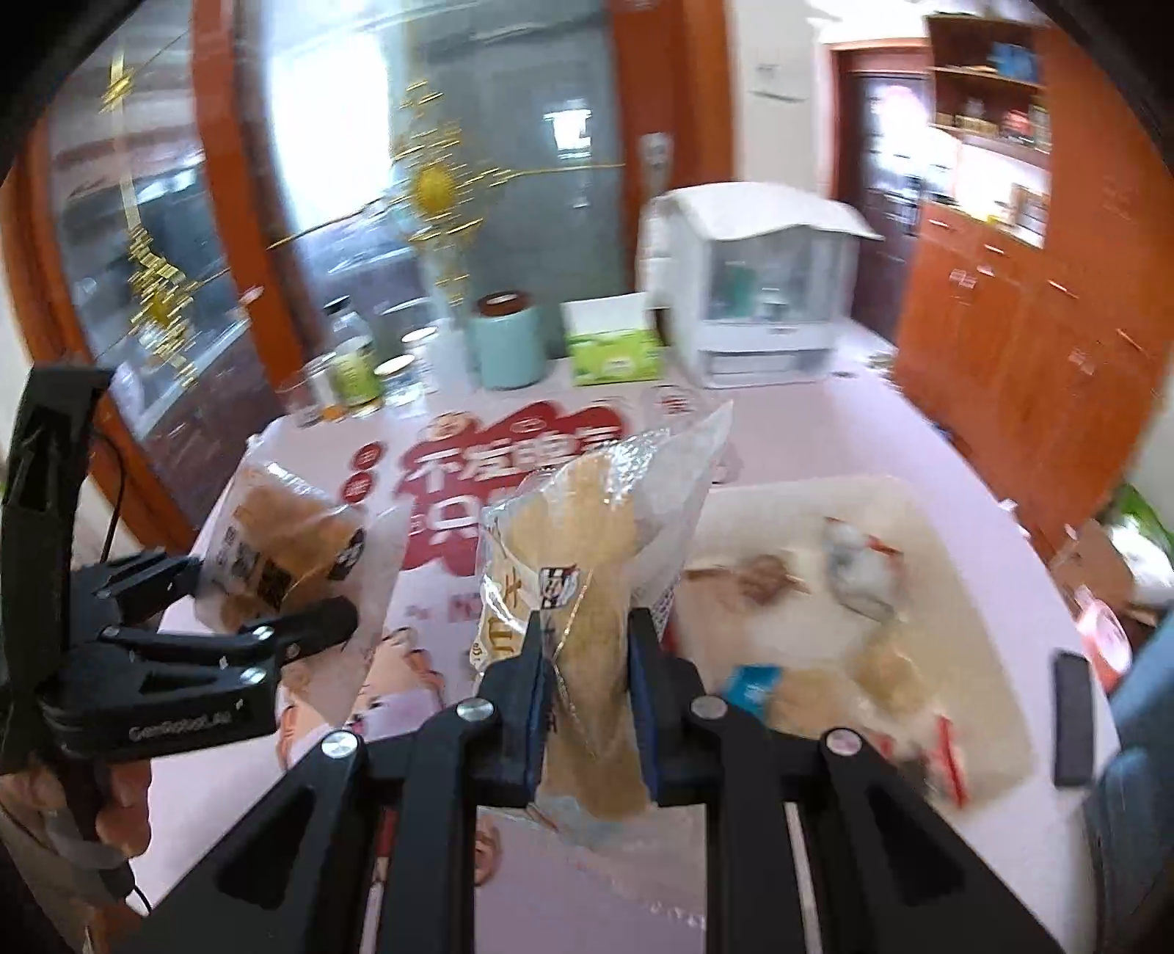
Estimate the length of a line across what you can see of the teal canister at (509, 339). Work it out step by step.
True size: about 10.8 cm
Opposite edges: (471, 346), (542, 334)
Apparent size = sqrt((542 - 471)^2 + (346 - 334)^2) = 72 px
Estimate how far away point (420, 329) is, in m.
0.660
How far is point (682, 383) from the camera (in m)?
0.652
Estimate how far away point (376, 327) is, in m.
0.651
